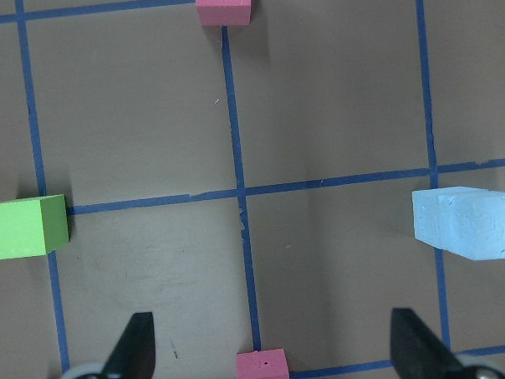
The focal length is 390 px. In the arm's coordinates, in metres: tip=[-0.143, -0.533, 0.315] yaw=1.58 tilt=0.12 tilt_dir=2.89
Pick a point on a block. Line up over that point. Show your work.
Block: at (24, 227)
Where the gripper would land: (244, 226)
Gap right in the image ≈ -0.237 m
Gap up in the image ≈ 0.011 m
Image right, in the arm's axes = (cos(yaw), sin(yaw)) = (cos(1.58), sin(1.58)) = (-0.009, 1.000)
Image up, in the arm's axes = (-sin(yaw), cos(yaw)) = (-1.000, -0.009)
Move = gap right × image right + gap up × image up = -0.237 × (-0.009, 1.000) + 0.011 × (-1.000, -0.009) = (-0.009, -0.237) m
Goal = tip + move = (-0.143, -0.533) + (-0.009, -0.237) = (-0.152, -0.770) m
Distance to move = √((-0.009)² + (-0.237)²) = 0.237 m
Already lined up (within 0.02 m)? 0.237 ≥ 0.02, so no
